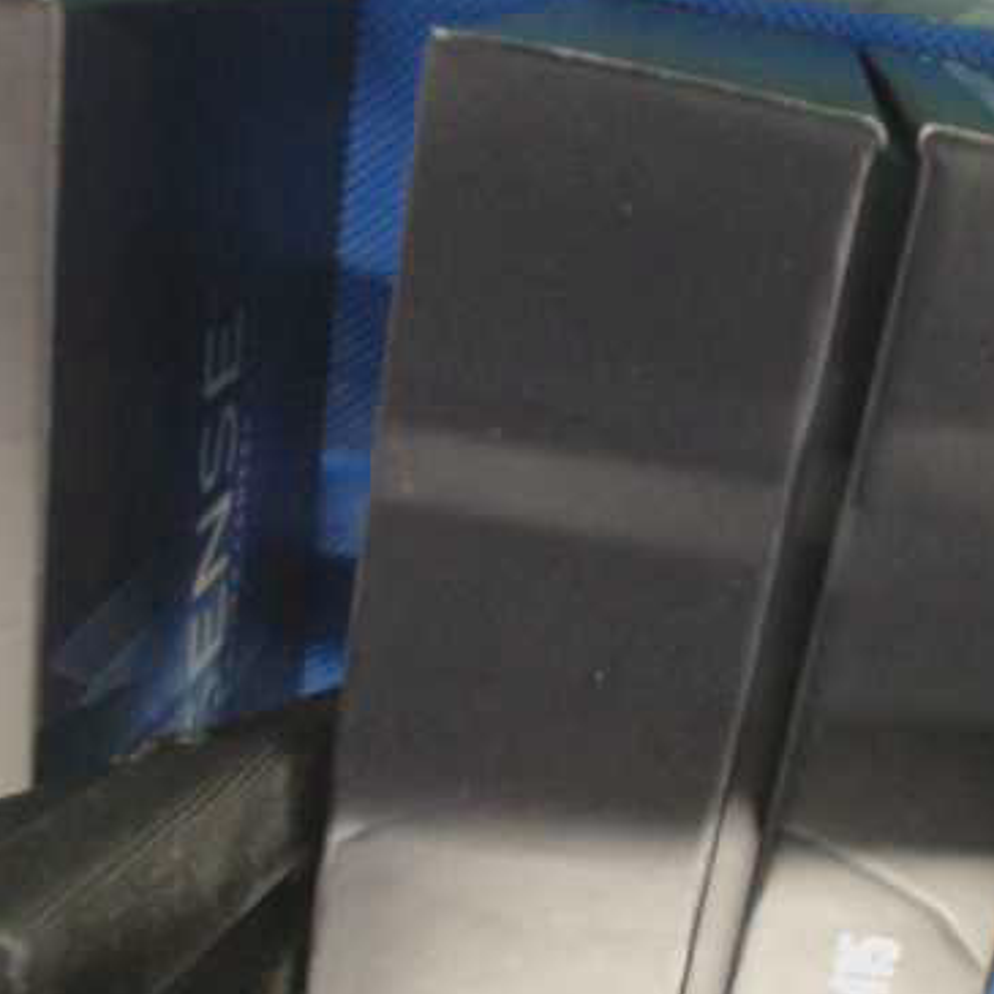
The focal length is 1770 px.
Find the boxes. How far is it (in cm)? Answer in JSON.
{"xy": [750, 652], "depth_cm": 12.9}
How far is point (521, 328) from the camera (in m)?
0.121
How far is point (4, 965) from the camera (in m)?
0.091
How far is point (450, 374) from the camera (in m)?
0.122
